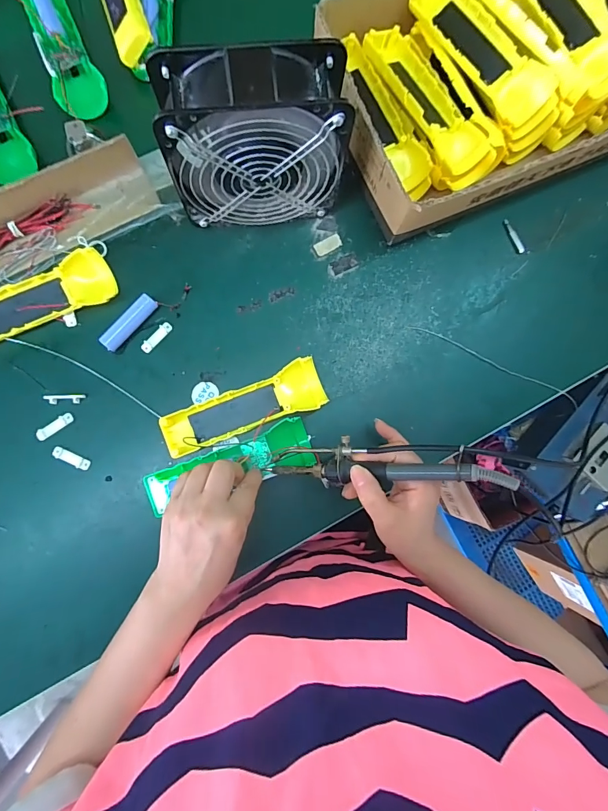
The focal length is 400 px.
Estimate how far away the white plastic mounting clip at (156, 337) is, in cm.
40.8
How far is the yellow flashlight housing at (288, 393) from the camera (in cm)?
39.7
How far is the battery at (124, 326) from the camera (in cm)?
40.0
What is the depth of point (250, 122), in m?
0.317
